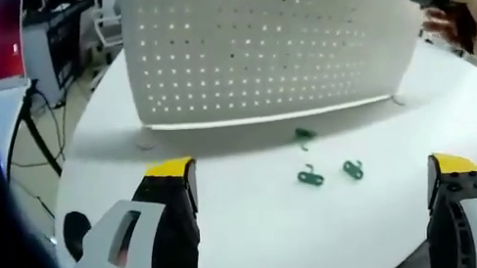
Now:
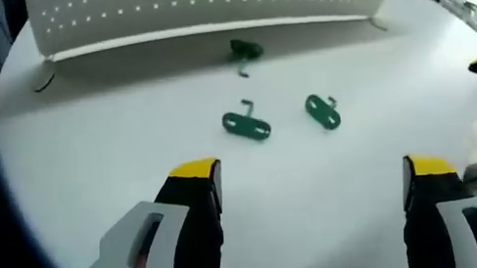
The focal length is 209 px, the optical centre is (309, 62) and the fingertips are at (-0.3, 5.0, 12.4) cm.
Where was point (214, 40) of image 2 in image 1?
[282, 127]
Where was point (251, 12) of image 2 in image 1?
[306, 105]
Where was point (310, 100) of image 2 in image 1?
[346, 163]
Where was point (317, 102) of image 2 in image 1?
[350, 164]
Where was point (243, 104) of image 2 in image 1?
[307, 167]
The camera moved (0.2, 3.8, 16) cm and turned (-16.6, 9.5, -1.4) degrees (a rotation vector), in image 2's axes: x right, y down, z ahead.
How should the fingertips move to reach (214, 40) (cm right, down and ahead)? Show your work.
Match in image 1: (282, 127)
Lens distortion: too large to triangulate
Estimated depth: about 26.9 cm
Right of the camera: about -13.2 cm
Down from the camera: about -3.0 cm
From the fingertips = (right, down, depth) - fingertips = (-13.2, -3.0, 26.9) - (-0.3, 5.0, 12.4) = (-12.9, -8.0, 14.5) cm
Is that point where the fingertips would close? no
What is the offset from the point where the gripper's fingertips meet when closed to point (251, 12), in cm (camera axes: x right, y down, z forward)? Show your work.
Match in image 1: (306, 105)
Lens distortion: too large to triangulate
Estimated depth: about 30.7 cm
Right of the camera: about -9.1 cm
Down from the camera: about -7.7 cm
From the fingertips = (right, down, depth) - fingertips = (-9.1, -7.7, 30.7) - (-0.3, 5.0, 12.4) = (-8.8, -12.7, 18.3) cm
Is that point where the fingertips would close? no
